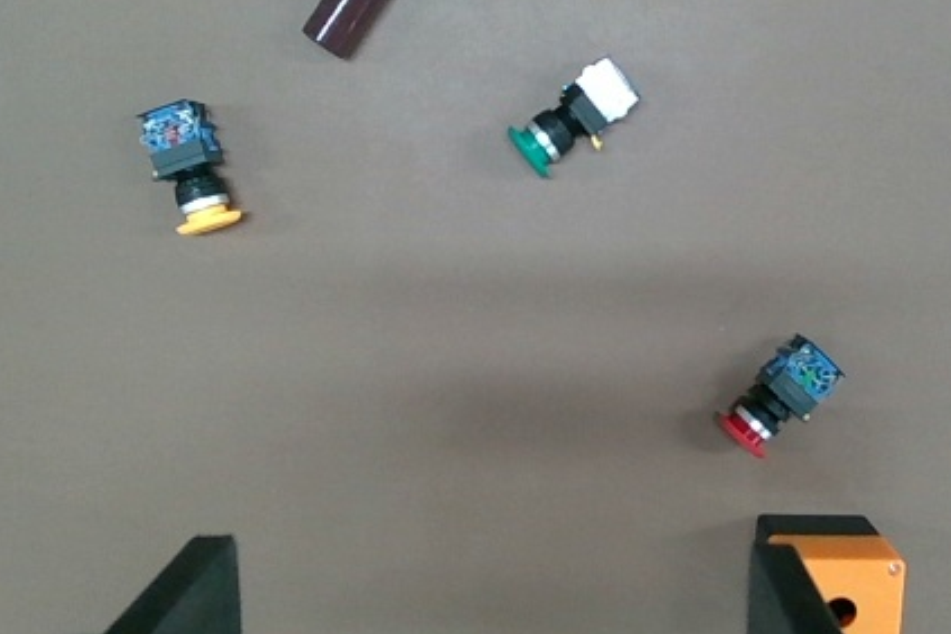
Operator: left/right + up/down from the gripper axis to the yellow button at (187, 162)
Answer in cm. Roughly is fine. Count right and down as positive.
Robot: [-21, -7]
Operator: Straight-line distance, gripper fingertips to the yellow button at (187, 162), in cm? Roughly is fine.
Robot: 43
